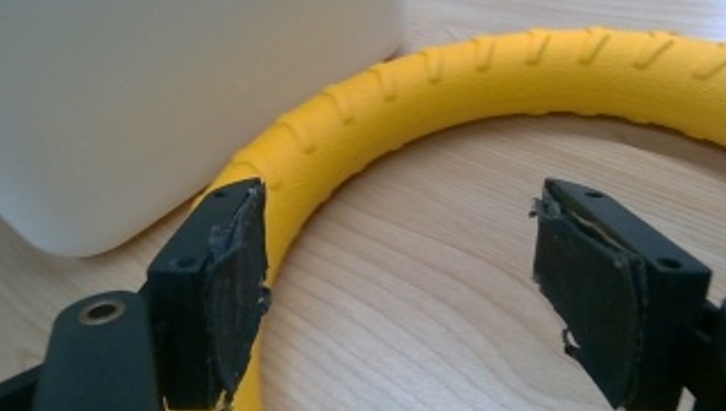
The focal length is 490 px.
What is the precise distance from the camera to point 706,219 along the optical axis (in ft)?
0.658

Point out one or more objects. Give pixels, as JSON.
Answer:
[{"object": "ring", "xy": [516, 73]}]

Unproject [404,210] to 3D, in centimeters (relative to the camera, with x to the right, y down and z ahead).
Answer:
(1.9, 0.2, 22.8)

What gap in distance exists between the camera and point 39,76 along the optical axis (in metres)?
0.167

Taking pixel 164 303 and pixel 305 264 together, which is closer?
pixel 164 303

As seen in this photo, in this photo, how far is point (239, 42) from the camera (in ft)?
0.709

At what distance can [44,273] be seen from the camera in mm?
232

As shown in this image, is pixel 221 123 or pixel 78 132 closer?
pixel 78 132

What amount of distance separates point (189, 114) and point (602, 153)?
19.2 cm

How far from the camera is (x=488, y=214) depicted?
219mm

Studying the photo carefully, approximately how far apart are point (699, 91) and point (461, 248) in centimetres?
12.3

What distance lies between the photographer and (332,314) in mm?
198

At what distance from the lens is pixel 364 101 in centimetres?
22.8

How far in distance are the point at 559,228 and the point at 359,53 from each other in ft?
0.681

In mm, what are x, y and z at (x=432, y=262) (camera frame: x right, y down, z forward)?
(29, 23, 207)

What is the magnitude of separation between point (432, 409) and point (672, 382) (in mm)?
106

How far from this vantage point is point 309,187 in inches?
8.50

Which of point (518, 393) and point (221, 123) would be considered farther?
point (221, 123)
